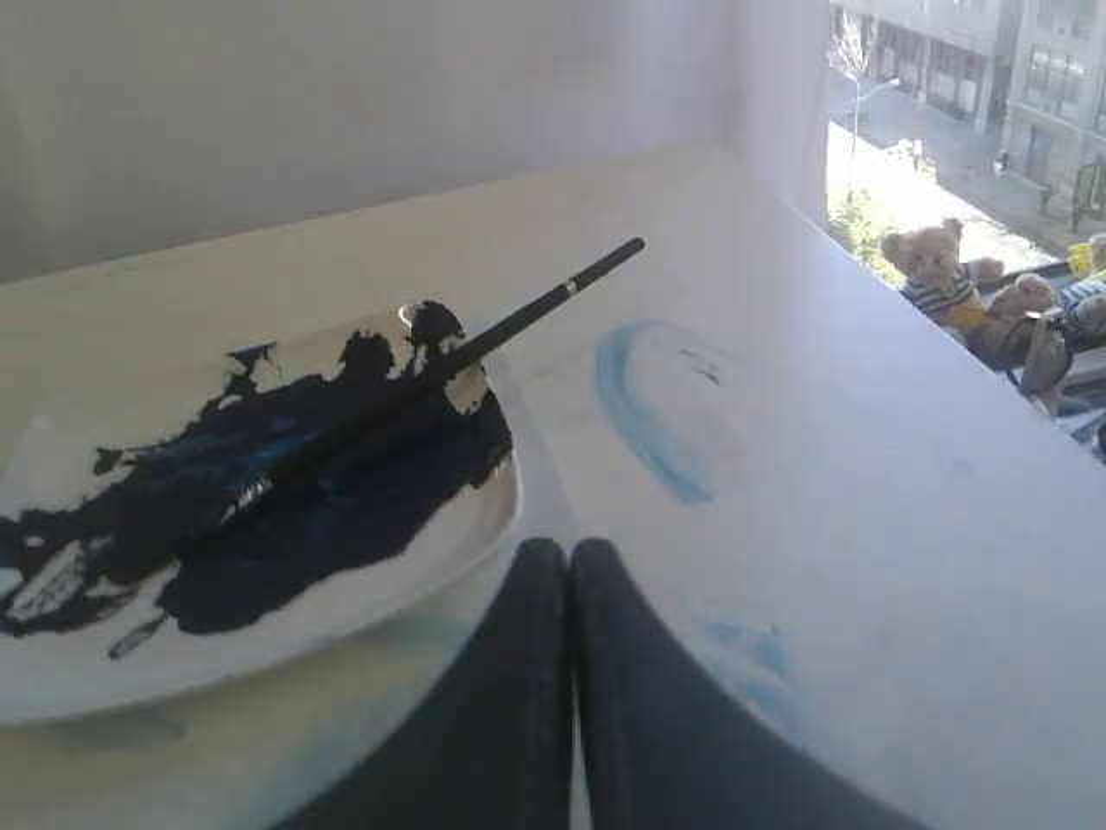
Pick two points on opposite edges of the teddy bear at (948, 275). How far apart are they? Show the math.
Physical span ~ 20.1 cm
Opposite edges: (907, 234), (987, 314)
Span in the image = sqrt((987 - 907)**2 + (314 - 234)**2) = 113 px
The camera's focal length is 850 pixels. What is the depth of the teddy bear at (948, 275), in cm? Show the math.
Distance from the camera = focal length * physical span / span in the image = 850 * 20.1 / 113 = 151.2 cm
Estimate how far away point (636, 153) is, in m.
0.733
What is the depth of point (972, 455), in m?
0.361
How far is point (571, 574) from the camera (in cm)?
11.0
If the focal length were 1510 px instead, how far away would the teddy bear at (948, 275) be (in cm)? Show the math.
Distance from the camera = focal length * physical span / span in the image = 1510 * 20.1 / 113 = 268.6 cm
